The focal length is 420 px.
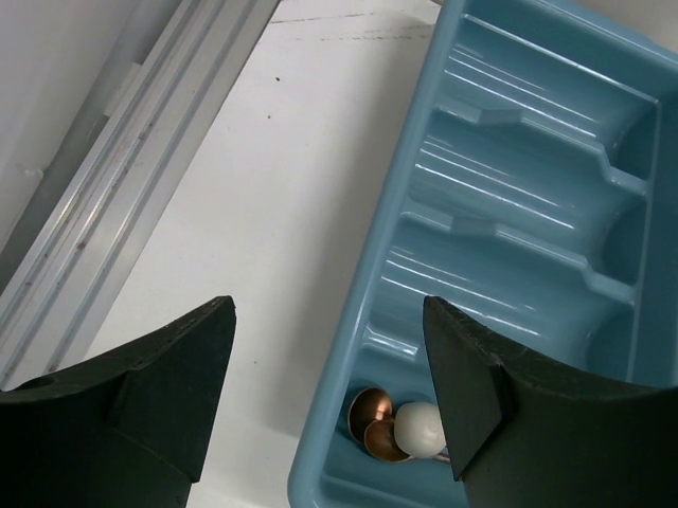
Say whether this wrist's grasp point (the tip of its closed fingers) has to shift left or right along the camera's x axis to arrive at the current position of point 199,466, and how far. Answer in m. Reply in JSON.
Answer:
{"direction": "left", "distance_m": 0.034}

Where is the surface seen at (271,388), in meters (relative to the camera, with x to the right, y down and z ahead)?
(-0.062, 0.114, 0.366)

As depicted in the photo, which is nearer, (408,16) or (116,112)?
(116,112)

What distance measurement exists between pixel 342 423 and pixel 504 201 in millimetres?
280

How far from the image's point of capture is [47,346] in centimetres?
35.8

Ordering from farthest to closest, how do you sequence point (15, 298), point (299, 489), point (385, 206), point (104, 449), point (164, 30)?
point (164, 30)
point (15, 298)
point (385, 206)
point (299, 489)
point (104, 449)

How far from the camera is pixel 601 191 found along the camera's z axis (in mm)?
438

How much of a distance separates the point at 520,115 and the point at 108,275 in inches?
16.34

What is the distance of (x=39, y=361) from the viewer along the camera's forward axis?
354mm

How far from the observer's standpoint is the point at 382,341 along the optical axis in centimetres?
34.2

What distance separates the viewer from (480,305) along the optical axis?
0.406 m

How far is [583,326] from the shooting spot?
0.417 meters

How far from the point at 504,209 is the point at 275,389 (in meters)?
0.296

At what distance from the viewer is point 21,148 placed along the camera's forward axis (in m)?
0.403

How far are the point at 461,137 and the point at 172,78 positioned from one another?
31.1cm

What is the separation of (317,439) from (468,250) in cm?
21.6

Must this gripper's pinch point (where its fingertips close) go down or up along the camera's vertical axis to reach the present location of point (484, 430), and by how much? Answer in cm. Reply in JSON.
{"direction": "down", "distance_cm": 1.9}

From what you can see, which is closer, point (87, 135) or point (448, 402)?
point (448, 402)

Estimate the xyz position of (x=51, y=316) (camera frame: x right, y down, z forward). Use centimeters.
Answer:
(-25.9, 5.1, 36.5)

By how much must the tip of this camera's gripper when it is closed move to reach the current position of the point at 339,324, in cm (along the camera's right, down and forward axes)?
(0.4, 3.1, 15.7)

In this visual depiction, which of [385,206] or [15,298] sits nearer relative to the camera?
[385,206]

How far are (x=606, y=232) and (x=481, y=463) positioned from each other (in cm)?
45.4

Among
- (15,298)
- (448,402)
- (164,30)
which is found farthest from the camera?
(164,30)

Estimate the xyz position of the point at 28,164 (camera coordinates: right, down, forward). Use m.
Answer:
(-0.313, -0.095, 0.409)

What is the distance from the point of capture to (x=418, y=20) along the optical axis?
1.609 feet

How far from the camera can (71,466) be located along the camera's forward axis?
0.063 meters

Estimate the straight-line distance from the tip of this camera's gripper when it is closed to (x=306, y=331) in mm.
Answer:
240
